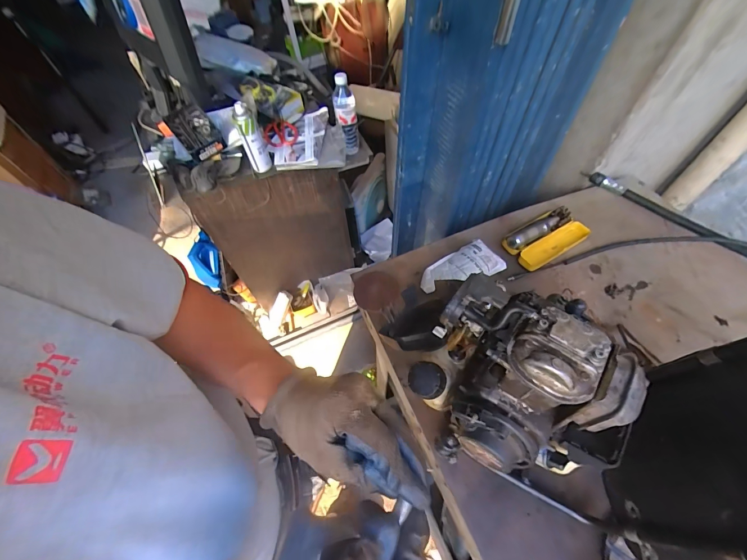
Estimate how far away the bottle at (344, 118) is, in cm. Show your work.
Edge pixels: (338, 72), (352, 155)
True size ≈ 25.2 cm
Size in pixels = √((352 - 338)² + (155 - 72)²) = 84 px
Focal length ≈ 320 px
Distance = focal length × true size / size in pixels = 320 × 25.2 / 84 = 96.0 cm
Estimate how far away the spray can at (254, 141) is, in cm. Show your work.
Edge pixels: (237, 101), (265, 172)
True size ≈ 19.9 cm
Size in pixels = √((265 - 237)² + (172 - 101)²) = 76 px
Distance = focal length × true size / size in pixels = 320 × 19.9 / 76 = 83.8 cm
